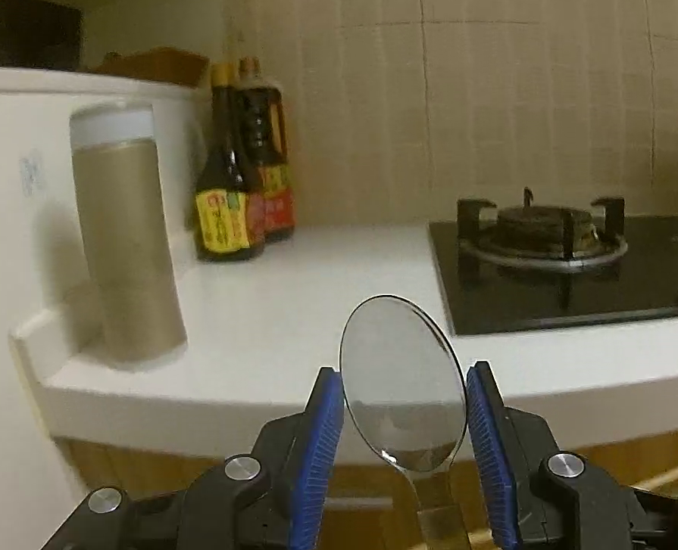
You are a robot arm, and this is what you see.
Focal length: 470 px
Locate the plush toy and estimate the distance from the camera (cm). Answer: I don't see a plush toy.
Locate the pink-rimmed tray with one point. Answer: There isn't a pink-rimmed tray in this view.
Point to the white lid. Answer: (114, 126)
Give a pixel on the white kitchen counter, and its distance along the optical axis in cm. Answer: (286, 340), 37.9 cm
